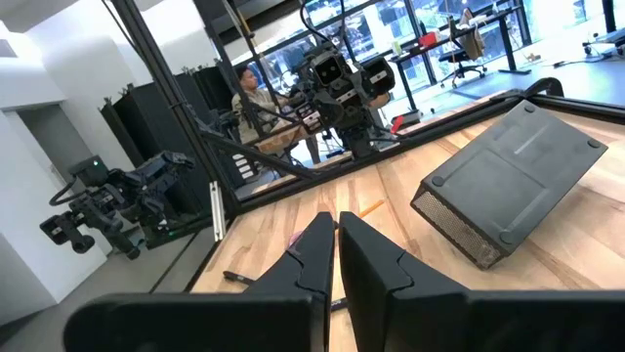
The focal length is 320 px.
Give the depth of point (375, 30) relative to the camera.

394.6 cm

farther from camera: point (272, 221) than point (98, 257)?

no

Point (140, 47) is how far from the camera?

69.1 cm

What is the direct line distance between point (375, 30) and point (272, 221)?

387.2 cm

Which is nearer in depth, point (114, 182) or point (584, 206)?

point (584, 206)

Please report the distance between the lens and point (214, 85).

347.3 cm

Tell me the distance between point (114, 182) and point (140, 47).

32.4 cm

